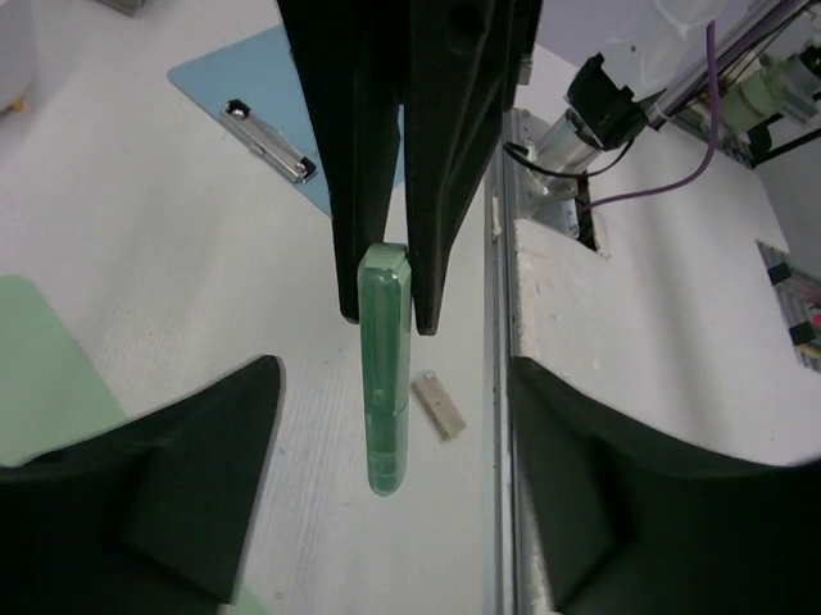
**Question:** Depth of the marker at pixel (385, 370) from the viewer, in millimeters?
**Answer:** About 141 millimeters

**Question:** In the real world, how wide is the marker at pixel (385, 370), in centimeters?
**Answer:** About 1.4 centimeters

